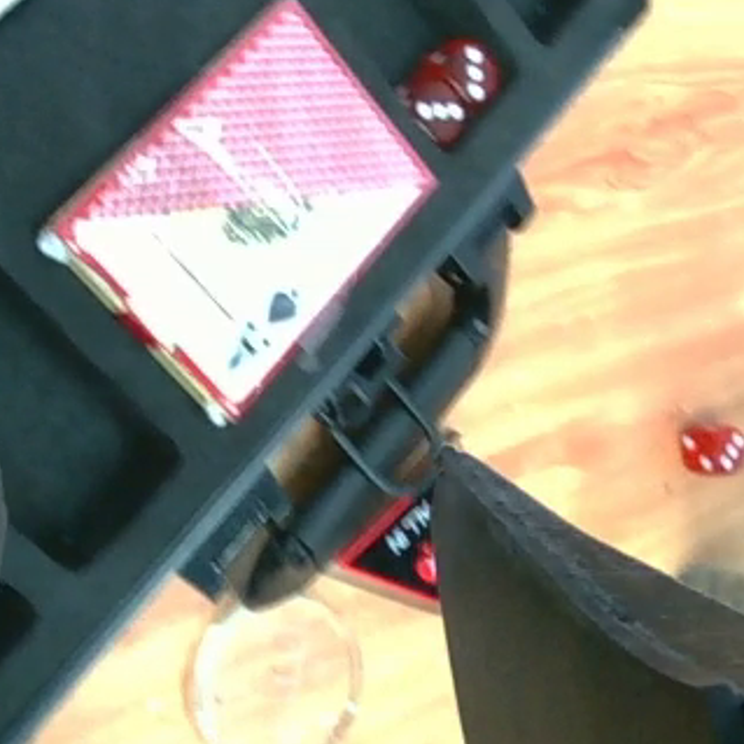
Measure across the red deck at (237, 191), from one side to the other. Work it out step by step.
True span ≈ 6.5 cm
Opposite edges: (161, 115), (341, 295)
Apparent span = √((341 − 161)² + (295 − 115)²) = 255 px
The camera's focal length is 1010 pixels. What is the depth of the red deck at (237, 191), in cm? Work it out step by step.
Distance = focal length × true span / apparent span = 1010 × 6.5 / 255 = 25.7 cm
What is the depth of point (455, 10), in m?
0.299
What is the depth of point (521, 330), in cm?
36.8
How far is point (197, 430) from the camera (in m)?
0.256
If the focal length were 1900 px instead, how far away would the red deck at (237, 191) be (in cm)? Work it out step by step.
Distance = focal length × true span / apparent span = 1900 × 6.5 / 255 = 48.4 cm
